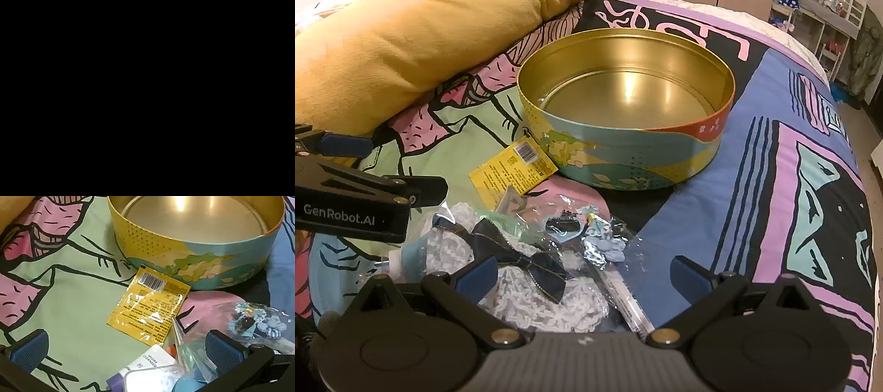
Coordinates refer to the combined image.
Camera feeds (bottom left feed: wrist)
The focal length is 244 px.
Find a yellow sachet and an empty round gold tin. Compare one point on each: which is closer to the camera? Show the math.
Yellow sachet: pixel (149, 308), depth ≈ 29.6 cm
Empty round gold tin: pixel (195, 212), depth ≈ 42.2 cm
Comparison: 29.6 < 42.2
Answer: yellow sachet
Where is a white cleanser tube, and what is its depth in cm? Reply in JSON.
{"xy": [149, 360], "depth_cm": 24.6}
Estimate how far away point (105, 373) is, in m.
0.250
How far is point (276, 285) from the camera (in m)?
0.300
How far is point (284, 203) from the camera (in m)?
0.290
